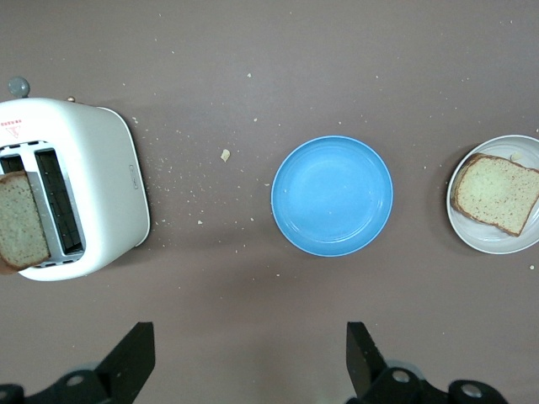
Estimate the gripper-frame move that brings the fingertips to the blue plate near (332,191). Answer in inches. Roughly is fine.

Right by 4 in; up by 2 in; forward by 15 in

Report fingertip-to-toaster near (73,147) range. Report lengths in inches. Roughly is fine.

13 in

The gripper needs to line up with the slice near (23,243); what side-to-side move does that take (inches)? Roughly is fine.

Left by 11 in

